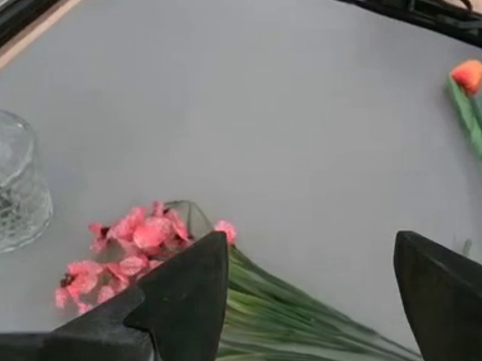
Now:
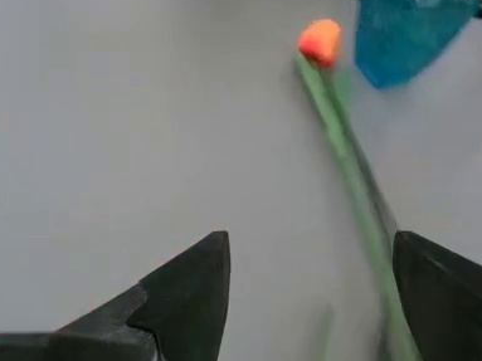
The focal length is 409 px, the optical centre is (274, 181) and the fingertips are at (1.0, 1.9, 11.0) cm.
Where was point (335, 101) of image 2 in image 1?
[477, 115]
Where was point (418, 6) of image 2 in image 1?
out of view
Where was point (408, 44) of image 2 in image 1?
out of view
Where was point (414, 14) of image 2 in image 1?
out of view
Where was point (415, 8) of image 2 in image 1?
out of view
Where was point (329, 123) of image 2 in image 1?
[472, 129]
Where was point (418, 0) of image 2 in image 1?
out of view
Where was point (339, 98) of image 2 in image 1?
[480, 114]
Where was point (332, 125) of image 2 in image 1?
[475, 130]
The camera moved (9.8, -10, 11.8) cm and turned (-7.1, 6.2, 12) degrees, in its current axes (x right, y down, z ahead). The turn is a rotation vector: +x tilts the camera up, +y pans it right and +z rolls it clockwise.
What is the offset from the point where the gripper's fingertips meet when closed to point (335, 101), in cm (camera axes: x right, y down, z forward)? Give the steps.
In image 1: (477, 115)
Lens distortion: small
With the camera's turn undone = (477, 115) rotated by (7.1, -6.2, -12) degrees = (408, 30)
Disparity in x = 408 - 335 = 73 px
Pixels from centre = 408 - 274 = 134 px
Depth = (focal length * move right - pixels from centre * move ahead) / disparity = (409 * 9.8 - 134 * 11.8) / 73 = (4008.2 - 1581.2) / 73 = 2427 / 73 = 33.2 cm
Right of the camera = (x - centre x) * depth / focal length = (335 - 274) * 33.2 / 409 = 5.0 cm
Down from the camera = (y - centre y) * depth / focal length = (101 - 181) * 33.2 / 409 = -6.5 cm
Offset = (right, down, depth) - fingertips = (5.0, -6.5, 33.2) - (1.0, 1.9, 11.0) = (4.0, -8.4, 22.2) cm
Is that point where the fingertips would close? no
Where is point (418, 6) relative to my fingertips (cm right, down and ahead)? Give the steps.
In image 1: out of view, so can't triangulate
Estimated depth ~ 29.5 cm
Right of the camera = (x - centre x) * depth / focal length = (418 - 274) * 29.5 / 409 = 10.4 cm
Down from the camera = (y - centre y) * depth / focal length = (6 - 181) * 29.5 / 409 = -12.6 cm
Offset = (right, down, depth) - fingertips = (10.4, -12.6, 29.5) - (1.0, 1.9, 11.0) = (9.4, -14.5, 18.5) cm
Is that point where the fingertips would close? no
